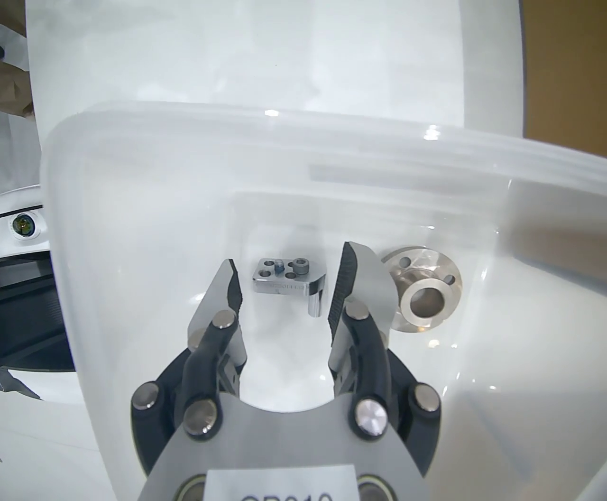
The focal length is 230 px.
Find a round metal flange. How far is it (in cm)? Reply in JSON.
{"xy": [427, 279], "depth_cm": 13.3}
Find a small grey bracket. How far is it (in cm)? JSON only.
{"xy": [275, 275], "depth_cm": 12.4}
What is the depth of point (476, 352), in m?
0.156
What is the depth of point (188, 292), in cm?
17.0
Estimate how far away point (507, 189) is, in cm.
13.2
